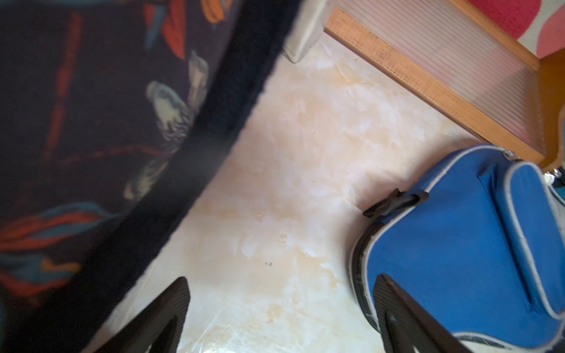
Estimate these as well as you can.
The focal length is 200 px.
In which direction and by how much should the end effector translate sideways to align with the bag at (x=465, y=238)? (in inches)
6.9 in to the right.
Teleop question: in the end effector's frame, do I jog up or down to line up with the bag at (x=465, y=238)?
Down.
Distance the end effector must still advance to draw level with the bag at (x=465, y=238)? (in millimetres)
77 mm.
